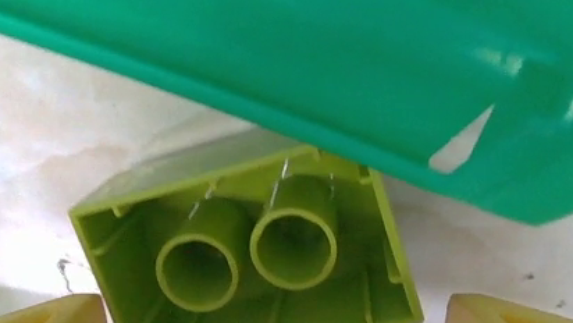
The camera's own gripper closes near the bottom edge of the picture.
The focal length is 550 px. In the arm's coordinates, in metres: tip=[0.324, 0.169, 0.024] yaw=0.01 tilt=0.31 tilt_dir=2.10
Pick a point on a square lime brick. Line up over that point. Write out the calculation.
Square lime brick: at (242, 247)
Going straight down, the gripper lands at: (276, 321)
Offset right in the image: about -0.007 m
Offset up in the image: about 0.012 m
Image right, in the arm's axes = (cos(yaw), sin(yaw)) = (cos(0.01), sin(0.01)) = (1.000, 0.010)
Image up, in the arm's axes = (-sin(yaw), cos(yaw)) = (-0.010, 1.000)
Move = offset right * image right + offset up * image up = -0.007 * (1.000, 0.010) + 0.012 * (-0.010, 1.000) = (-0.007, 0.012) m
New position = tip + move = (0.324, 0.169) + (-0.007, 0.012) = (0.317, 0.181) m
Distance to move = sqrt((-0.007)^2 + 0.012^2) = 0.014 m
Lined up before the move (within 0.02 m)? 0.014 < 0.02, so yes
